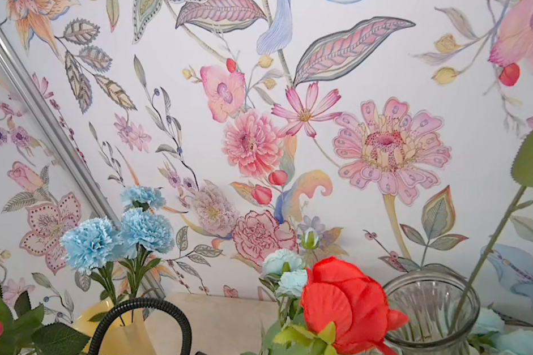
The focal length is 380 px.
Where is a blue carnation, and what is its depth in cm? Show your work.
Pixel: (146, 229)
Opposite edges: (121, 232), (172, 230)
Size in the image = √((172 − 121)² + (232 − 230)²) = 51 px
True size ≈ 6.0 cm
Distance = focal length × true size / size in the image = 380 × 6.0 / 51 = 44.7 cm
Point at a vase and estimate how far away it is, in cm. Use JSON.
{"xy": [437, 354], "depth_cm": 34.3}
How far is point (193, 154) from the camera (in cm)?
70.3
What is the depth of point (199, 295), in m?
0.977
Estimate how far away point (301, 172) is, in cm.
60.5
